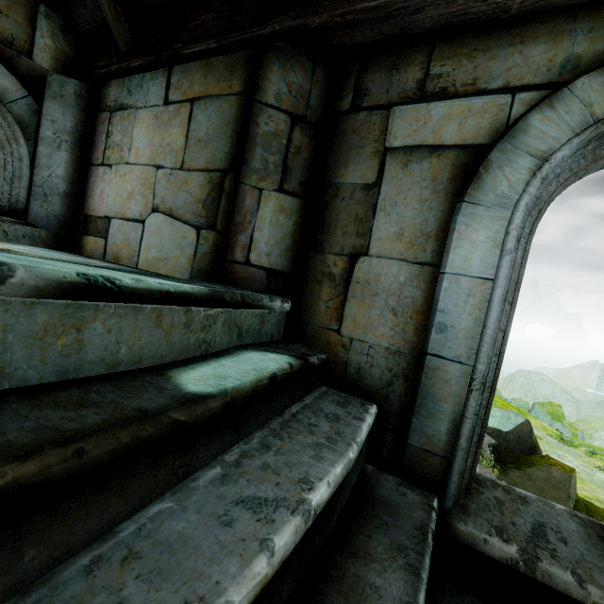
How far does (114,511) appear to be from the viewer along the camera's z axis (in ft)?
2.12

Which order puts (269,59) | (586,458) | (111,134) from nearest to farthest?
1. (269,59)
2. (111,134)
3. (586,458)

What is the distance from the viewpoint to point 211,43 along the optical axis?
1.90m

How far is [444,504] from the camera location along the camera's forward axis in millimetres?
1463

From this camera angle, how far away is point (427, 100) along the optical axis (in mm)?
1617

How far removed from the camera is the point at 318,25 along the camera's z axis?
5.24ft

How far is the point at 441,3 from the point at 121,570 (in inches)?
87.7

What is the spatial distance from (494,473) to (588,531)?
43.7ft

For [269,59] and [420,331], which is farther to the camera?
[269,59]

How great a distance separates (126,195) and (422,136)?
84.5 inches

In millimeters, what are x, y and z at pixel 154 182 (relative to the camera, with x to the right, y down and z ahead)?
(-1085, -877, 2219)

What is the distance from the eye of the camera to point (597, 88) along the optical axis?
1.28 m

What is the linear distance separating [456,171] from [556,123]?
42 cm

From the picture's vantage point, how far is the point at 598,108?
1278 mm

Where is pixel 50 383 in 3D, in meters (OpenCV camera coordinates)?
(-0.62, 0.20, 0.75)

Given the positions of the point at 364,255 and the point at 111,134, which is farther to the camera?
the point at 111,134

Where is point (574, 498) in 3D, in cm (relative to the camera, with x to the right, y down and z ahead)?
(1230, 889, 1364)

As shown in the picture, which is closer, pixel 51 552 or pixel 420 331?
pixel 51 552

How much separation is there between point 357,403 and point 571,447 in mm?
41266

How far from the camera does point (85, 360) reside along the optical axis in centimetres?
82

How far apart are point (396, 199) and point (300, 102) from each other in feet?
2.75

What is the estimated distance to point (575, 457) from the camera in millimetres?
27797

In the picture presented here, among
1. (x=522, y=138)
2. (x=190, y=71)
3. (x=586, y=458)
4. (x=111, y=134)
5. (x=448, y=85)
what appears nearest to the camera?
(x=522, y=138)
